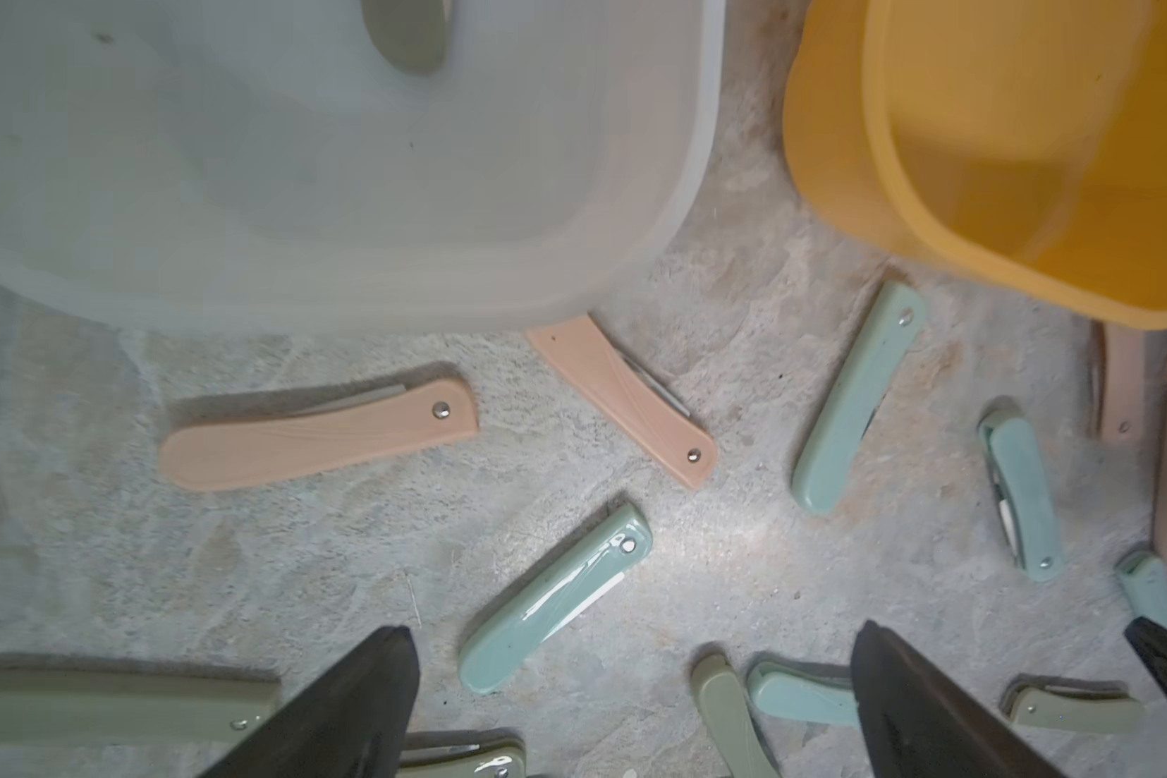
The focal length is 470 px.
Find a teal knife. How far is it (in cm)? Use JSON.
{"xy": [591, 568], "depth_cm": 19.3}
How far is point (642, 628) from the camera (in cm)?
21.5
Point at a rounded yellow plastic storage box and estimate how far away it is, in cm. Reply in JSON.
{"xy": [1060, 103], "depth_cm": 19.1}
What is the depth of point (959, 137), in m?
0.187
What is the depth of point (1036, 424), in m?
0.235
